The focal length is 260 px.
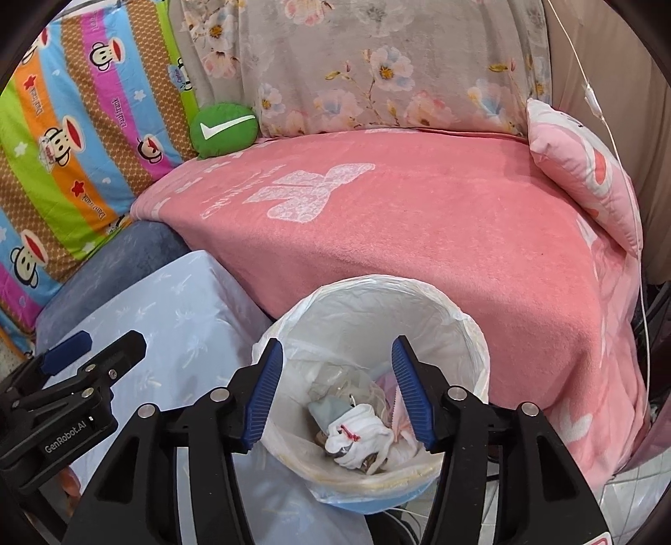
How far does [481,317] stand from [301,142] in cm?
87.8

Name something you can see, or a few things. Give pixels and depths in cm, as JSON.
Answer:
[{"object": "pink blanket", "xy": [419, 234], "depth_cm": 34.5}, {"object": "lined bin", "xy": [461, 331], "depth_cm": 25.8}]

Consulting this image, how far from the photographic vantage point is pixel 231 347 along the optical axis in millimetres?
308

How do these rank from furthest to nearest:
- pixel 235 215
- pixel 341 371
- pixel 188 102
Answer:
pixel 188 102 → pixel 235 215 → pixel 341 371

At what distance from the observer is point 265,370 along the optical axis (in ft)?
0.311

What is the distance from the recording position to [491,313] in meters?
0.268

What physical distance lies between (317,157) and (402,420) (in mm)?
665

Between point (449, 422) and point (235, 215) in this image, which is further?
point (235, 215)

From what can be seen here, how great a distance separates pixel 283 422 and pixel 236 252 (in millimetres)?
361

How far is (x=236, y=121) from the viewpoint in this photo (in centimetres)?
100.4

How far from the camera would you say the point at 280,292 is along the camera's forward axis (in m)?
0.487

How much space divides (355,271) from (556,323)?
27.6 cm

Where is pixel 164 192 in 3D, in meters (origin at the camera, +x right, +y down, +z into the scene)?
(-0.665, -0.344, 0.797)

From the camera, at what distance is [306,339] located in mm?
332

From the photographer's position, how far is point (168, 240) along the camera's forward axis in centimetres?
72.2

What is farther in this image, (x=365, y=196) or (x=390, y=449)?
(x=365, y=196)

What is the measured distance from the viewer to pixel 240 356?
299 mm

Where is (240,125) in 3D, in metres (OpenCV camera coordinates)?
(-0.463, -0.747, 1.013)
